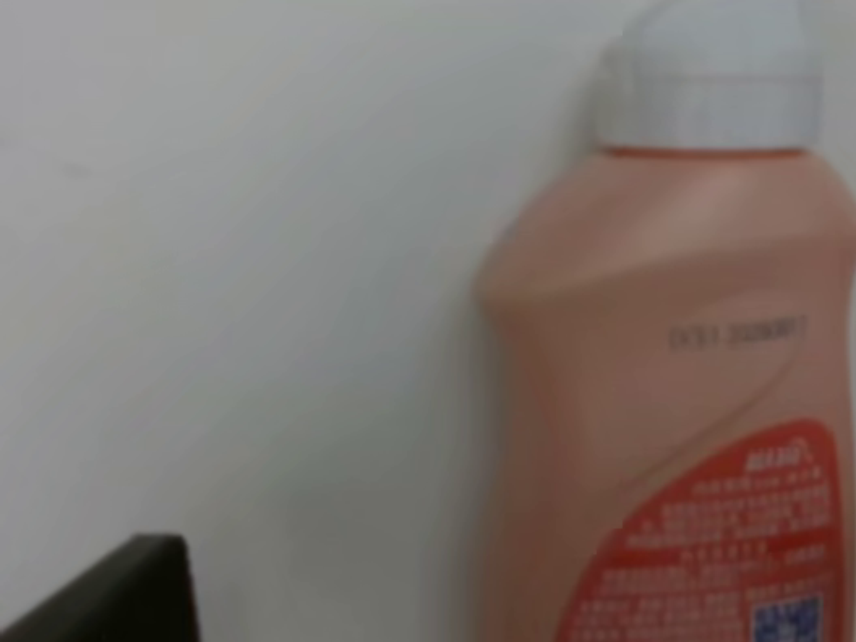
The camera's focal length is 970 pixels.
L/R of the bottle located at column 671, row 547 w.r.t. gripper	right
